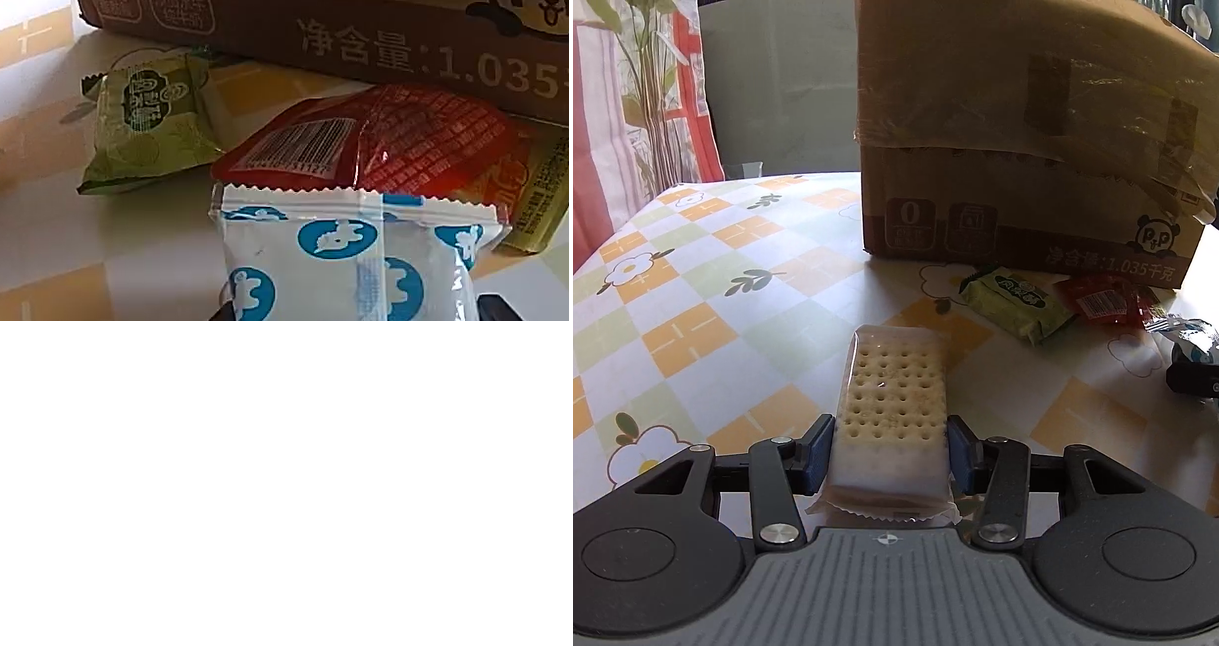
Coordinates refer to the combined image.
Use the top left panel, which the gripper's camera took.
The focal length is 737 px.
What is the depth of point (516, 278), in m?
0.187
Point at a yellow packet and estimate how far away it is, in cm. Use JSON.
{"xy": [551, 196], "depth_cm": 20.8}
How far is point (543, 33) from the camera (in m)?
0.215
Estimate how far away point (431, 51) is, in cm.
24.2
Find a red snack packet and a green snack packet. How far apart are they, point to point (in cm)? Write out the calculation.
Red snack packet: pixel (394, 142), depth ≈ 21.1 cm
Green snack packet: pixel (154, 117), depth ≈ 24.2 cm
Difference across the image ≈ 8.0 cm
Depth difference = 24.2 − 21.1 = 3.1 cm
Distance = √(difference across the image² + depth difference²) = √(8.0² + 3.1²) = 8.6 cm
